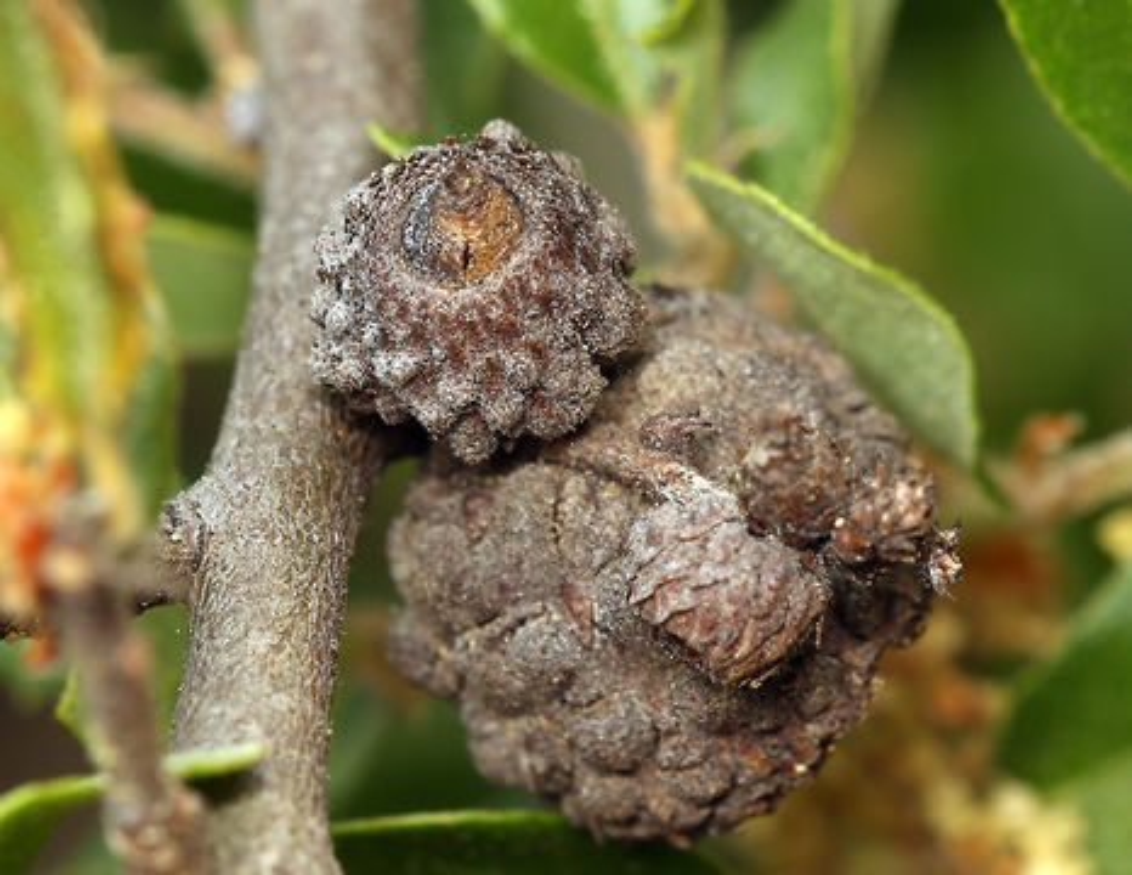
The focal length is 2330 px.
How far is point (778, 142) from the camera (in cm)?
11.3
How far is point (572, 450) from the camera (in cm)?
9.1
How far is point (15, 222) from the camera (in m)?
0.069
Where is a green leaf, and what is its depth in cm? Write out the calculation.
Pixel: (861, 312)
Endpoints: (693, 164), (977, 428)
Size in the image = sqrt((977 - 693)^2 + (428 - 164)^2) = 388 px
Actual size: about 1.7 cm
Distance = focal length * actual size / size in the image = 2330 * 1.7 / 388 = 10.2 cm
